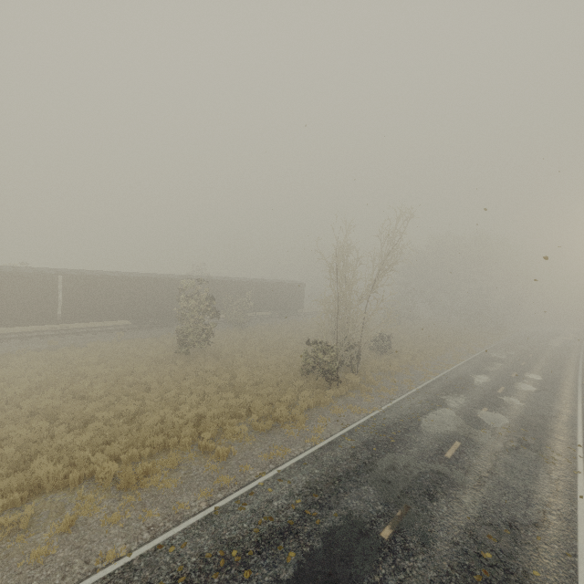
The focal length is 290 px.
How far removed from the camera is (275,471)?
963 cm

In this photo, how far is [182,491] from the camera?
867cm

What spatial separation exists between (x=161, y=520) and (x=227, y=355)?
1449 cm

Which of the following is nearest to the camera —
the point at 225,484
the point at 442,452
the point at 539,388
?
the point at 225,484

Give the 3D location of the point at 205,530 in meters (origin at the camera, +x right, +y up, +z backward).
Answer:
(-2.14, -5.92, -7.24)

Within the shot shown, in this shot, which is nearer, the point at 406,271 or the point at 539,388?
the point at 539,388

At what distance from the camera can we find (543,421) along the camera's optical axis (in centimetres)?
1485

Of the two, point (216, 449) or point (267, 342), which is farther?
point (267, 342)

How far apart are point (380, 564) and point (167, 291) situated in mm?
24802

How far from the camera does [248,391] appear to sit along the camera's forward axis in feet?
49.8

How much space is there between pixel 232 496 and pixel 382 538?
4.15 m

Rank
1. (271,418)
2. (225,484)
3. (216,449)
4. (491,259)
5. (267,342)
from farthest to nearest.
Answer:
(491,259) > (267,342) > (271,418) > (216,449) > (225,484)

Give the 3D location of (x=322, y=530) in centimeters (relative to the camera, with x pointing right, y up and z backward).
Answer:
(78, -606, -741)

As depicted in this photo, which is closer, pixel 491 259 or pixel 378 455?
pixel 378 455

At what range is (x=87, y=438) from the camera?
10227 mm

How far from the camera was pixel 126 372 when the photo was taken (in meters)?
16.7

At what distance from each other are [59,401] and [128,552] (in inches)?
358

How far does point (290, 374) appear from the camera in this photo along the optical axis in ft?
64.1

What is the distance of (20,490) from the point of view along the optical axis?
8203 mm

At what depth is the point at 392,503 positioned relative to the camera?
8.49 metres

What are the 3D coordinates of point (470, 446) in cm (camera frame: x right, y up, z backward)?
(723, -627, -1183)
